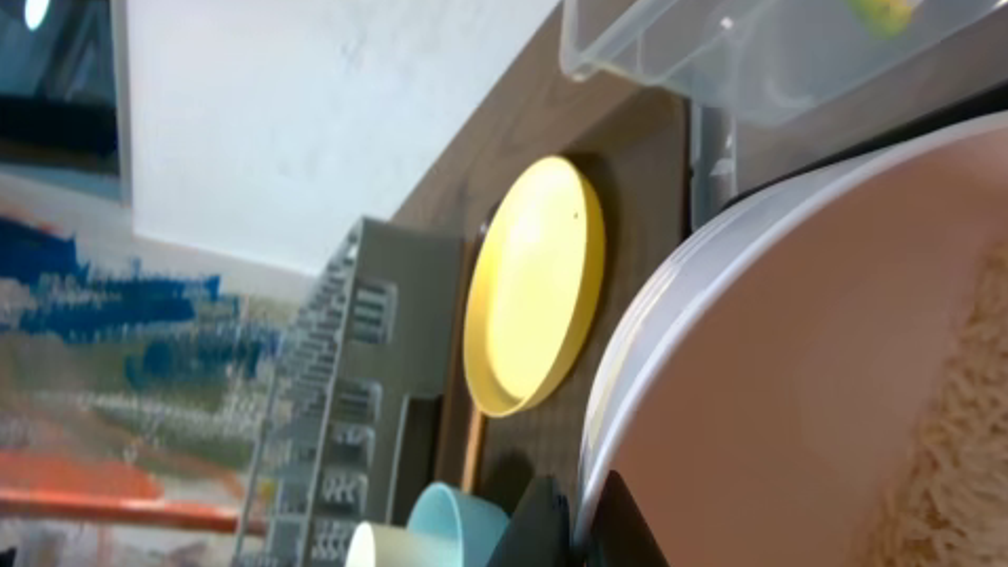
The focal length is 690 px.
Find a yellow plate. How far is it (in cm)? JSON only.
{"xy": [538, 264], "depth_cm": 50.1}
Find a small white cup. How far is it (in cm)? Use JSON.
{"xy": [403, 565], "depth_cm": 41.1}
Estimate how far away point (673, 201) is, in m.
0.374
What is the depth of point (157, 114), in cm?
82.6
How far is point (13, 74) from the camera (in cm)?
92.5
